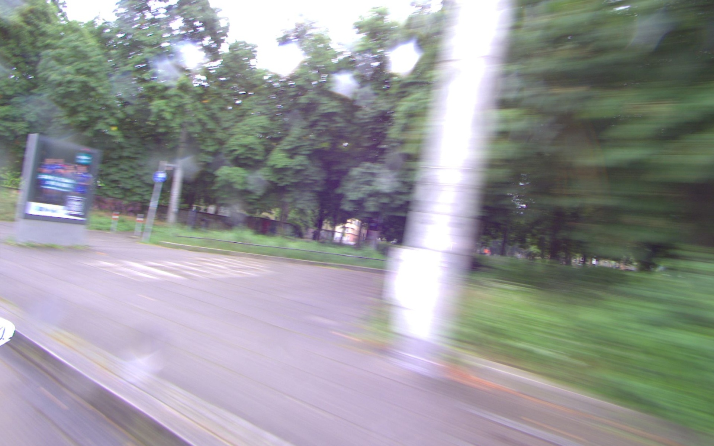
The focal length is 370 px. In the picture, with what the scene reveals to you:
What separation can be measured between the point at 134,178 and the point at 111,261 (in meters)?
16.6

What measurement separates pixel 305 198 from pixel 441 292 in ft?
63.5

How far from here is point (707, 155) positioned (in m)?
3.82

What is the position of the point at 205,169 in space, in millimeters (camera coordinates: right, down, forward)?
(-9981, -3985, 23893)

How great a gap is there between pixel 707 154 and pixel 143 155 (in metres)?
25.6

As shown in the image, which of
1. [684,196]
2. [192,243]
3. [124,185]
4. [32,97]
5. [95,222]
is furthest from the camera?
[32,97]

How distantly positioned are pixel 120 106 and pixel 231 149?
8938 millimetres

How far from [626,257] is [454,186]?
3083 millimetres

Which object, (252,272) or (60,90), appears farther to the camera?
(60,90)

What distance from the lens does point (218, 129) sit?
23816 mm

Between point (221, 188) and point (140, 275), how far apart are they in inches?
638

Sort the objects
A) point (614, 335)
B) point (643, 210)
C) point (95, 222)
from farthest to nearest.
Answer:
point (95, 222) → point (643, 210) → point (614, 335)

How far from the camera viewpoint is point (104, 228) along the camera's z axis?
1758 cm

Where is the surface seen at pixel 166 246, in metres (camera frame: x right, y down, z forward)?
(-6.89, 0.46, 13.18)

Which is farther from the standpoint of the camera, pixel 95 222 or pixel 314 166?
pixel 314 166

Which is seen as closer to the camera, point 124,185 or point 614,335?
point 614,335

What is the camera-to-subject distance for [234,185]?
20.8 m

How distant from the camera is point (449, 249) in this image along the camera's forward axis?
155 inches

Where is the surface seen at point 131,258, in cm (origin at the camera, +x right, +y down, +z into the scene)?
(-570, 61, 919)

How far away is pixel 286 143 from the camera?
22072 mm

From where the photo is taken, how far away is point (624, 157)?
15.2 ft

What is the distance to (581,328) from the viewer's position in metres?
3.86

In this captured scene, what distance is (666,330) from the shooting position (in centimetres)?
339
